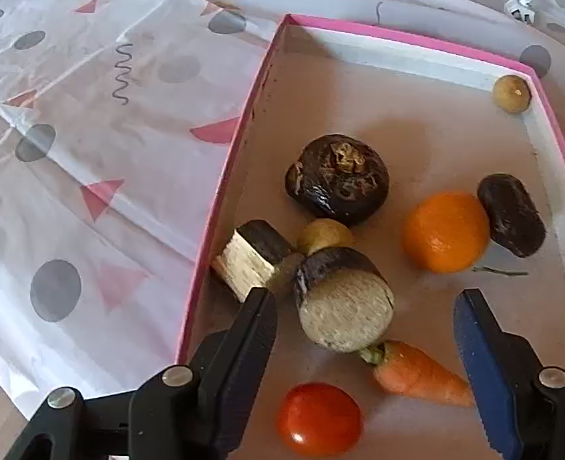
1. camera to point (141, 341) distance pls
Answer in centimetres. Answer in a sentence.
That's 16.8 cm.
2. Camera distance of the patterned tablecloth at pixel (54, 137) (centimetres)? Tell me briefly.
Depth: 22.3 cm.
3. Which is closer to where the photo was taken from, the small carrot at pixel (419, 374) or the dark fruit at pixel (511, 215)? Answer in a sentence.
That's the small carrot.
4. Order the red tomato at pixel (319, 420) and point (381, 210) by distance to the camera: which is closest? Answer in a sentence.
The red tomato at pixel (319, 420) is in front.
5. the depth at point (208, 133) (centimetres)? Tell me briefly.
23.1 cm.
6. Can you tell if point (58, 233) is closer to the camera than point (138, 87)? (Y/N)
Y
